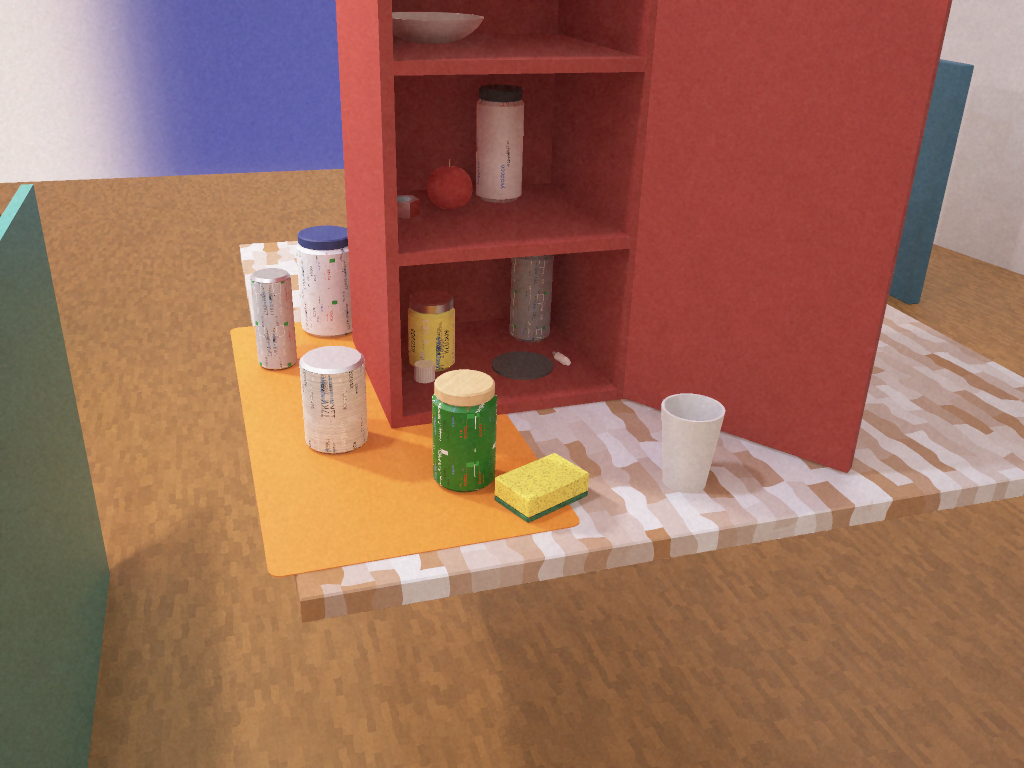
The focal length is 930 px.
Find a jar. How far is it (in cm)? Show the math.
Position in the image: (464, 430)
Edge pixels: (464, 370), (464, 492)
Size in the image = 492 − 370 = 122 px
True size ≈ 13.3 cm
Distance = focal length × true size ÷ size in the image = 930 × 13.3 ÷ 122 = 101.4 cm
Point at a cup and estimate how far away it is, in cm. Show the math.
Position in the image: (689, 440)
Edge pixels: (693, 394), (693, 492)
Size in the image = 492 − 394 = 98 px
True size ≈ 11.0 cm
Distance = focal length × true size ÷ size in the image = 930 × 11.0 ÷ 98 = 104.4 cm
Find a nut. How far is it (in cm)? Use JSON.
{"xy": [408, 206], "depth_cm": 118.2}
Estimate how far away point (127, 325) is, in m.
3.293
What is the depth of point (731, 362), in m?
1.121
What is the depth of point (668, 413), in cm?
100.1
